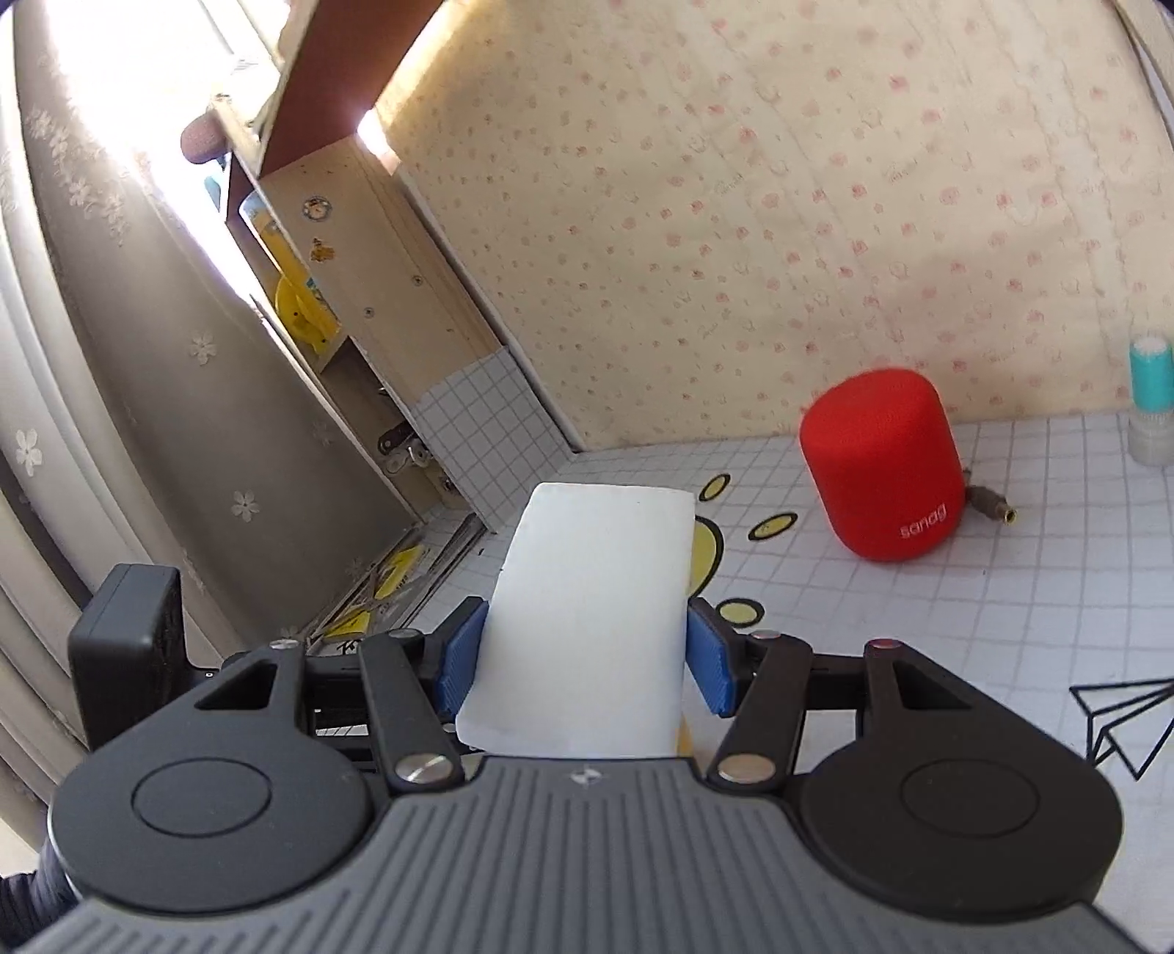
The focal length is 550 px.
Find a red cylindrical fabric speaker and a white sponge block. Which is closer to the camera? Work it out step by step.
Red cylindrical fabric speaker: pixel (878, 442), depth ~ 21.8 cm
White sponge block: pixel (580, 664), depth ~ 12.5 cm
Comparison: 12.5 < 21.8
Closer to the camera: white sponge block
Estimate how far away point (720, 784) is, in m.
0.054
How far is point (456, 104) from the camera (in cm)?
38.2
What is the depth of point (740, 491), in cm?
39.1
